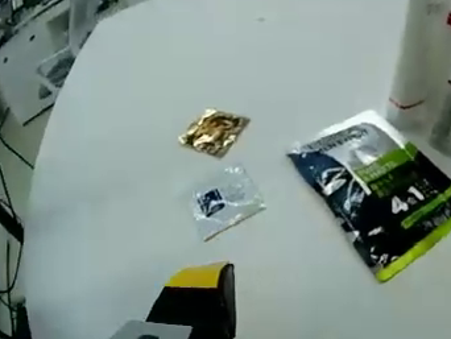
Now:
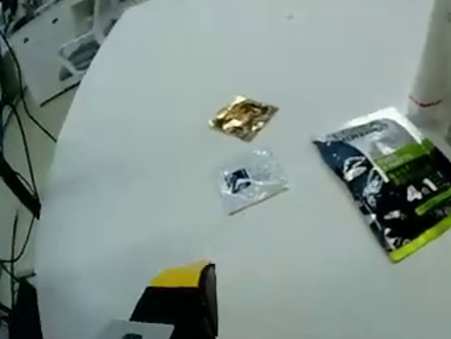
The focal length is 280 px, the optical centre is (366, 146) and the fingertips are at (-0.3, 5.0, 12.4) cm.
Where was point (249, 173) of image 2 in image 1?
[222, 194]
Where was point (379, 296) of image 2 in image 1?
[368, 319]
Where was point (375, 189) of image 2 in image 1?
[356, 203]
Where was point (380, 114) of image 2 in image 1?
[358, 118]
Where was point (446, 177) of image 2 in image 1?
[433, 184]
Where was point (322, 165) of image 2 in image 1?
[298, 180]
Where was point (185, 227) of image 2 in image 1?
[161, 256]
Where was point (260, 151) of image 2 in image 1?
[232, 168]
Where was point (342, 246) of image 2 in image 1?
[325, 267]
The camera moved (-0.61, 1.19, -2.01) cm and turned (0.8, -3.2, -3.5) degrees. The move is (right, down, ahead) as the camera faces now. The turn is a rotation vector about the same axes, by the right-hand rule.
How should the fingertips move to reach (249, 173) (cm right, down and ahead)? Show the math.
Same point in image 1: (222, 194)
Lens distortion: too large to triangulate
Depth by eye ≈ 25.3 cm
Right of the camera ≈ -11.3 cm
Down from the camera ≈ 2.6 cm
From the fingertips = (right, down, depth) − fingertips = (-11.3, 2.6, 25.3) − (-0.3, 5.0, 12.4) = (-11.0, -2.4, 12.9) cm
If I closed now, would that point be between the fingertips? no
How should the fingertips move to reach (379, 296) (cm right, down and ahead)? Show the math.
Same point in image 1: (368, 319)
Lens distortion: too large to triangulate
Depth by eye ≈ 19.1 cm
Right of the camera ≈ 1.0 cm
Down from the camera ≈ 11.3 cm
From the fingertips = (right, down, depth) − fingertips = (1.0, 11.3, 19.1) − (-0.3, 5.0, 12.4) = (1.3, 6.3, 6.7) cm
If I closed now, would that point be between the fingertips? no
